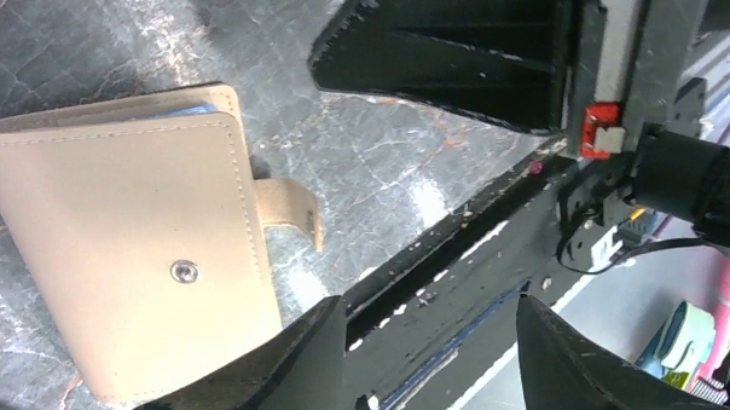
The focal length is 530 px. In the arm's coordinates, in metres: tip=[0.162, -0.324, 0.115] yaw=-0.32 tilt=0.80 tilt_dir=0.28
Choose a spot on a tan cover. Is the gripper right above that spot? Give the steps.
Tan cover: pixel (121, 186)
Spot straight below the gripper: (270, 203)
Error right in the image: about -0.056 m
Error up in the image: about 0.028 m
Image right, in the arm's axes = (cos(yaw), sin(yaw)) = (cos(-0.32), sin(-0.32)) = (0.949, -0.315)
Image up, in the arm's axes = (-sin(yaw), cos(yaw)) = (0.315, 0.949)
Move = error right * image right + error up * image up = -0.056 * (0.949, -0.315) + 0.028 * (0.315, 0.949) = (-0.044, 0.044) m
Target = tip + move = (0.162, -0.324) + (-0.044, 0.044) = (0.118, -0.280) m
Distance to move = sqrt((-0.044)^2 + 0.044^2) = 0.062 m
Lined up (within 0.02 m)? 0.062 >= 0.02, so no
